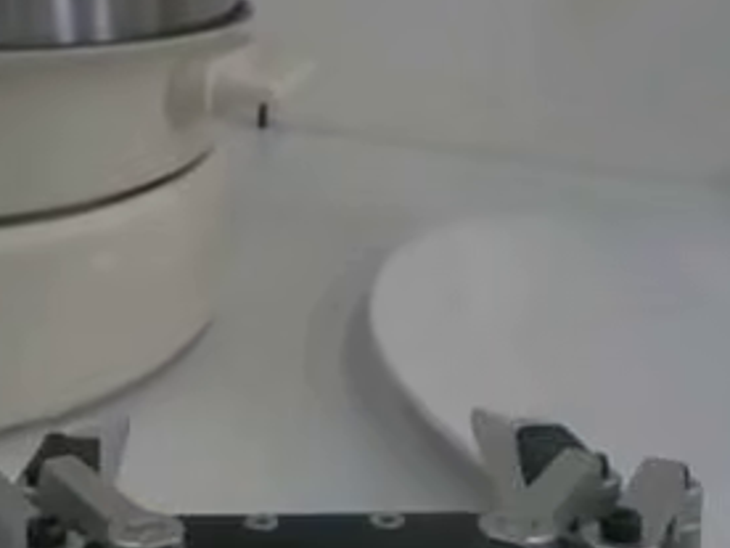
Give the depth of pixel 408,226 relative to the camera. Approximately 56.5 cm
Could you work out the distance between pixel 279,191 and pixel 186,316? Approximately 24.1 cm
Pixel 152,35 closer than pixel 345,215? Yes
